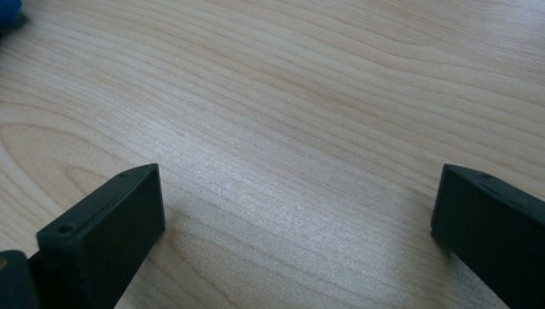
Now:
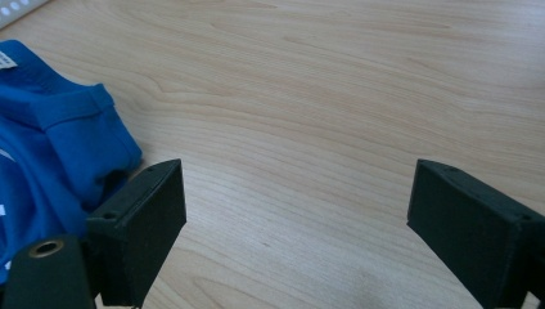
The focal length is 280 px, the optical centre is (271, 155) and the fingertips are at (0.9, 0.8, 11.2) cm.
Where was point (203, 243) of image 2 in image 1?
[90, 125]
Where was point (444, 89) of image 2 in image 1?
out of view
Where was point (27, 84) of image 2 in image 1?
out of view
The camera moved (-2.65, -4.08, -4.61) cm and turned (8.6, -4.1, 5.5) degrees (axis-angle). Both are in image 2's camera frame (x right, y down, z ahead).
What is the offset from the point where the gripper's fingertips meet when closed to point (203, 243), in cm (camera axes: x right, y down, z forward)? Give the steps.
Match in image 1: (90, 125)
Lens distortion: small
Without the rotation = (90, 125) rotated by (-8.6, 4.1, -5.5) degrees = (117, 183)
Disparity in x = 117 - 203 = -86 px
Pixels from centre = 117 - 271 = -154 px
Depth = (focal length * move right - pixels from centre * move ahead) / disparity = (280 * (-2.65) - (-154) * (-4.61)) / (-86) = (-742 - 709.94) / (-86) = -1451.94 / (-86) = 16.9 cm
Right of the camera = (x - centre x) * depth / focal length = (203 - 271) * 16.9 / 280 = -4.1 cm
Down from the camera = (y - centre y) * depth / focal length = (243 - 155) * 16.9 / 280 = 5.3 cm
Offset = (right, down, depth) - fingertips = (-4.1, 5.3, 16.9) - (0.9, 0.8, 11.2) = (-5.0, 4.5, 5.7) cm
If I closed now, would that point be between the fingertips? no
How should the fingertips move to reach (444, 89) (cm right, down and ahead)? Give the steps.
Match in image 1: out of view, so can't triangulate
Depth by eye ~ 21.1 cm
Right of the camera ~ 13.2 cm
Down from the camera ~ -5.0 cm
Offset = (right, down, depth) - fingertips = (13.2, -5.0, 21.1) - (0.9, 0.8, 11.2) = (12.3, -5.8, 9.9) cm
If I closed now, would that point be between the fingertips? no
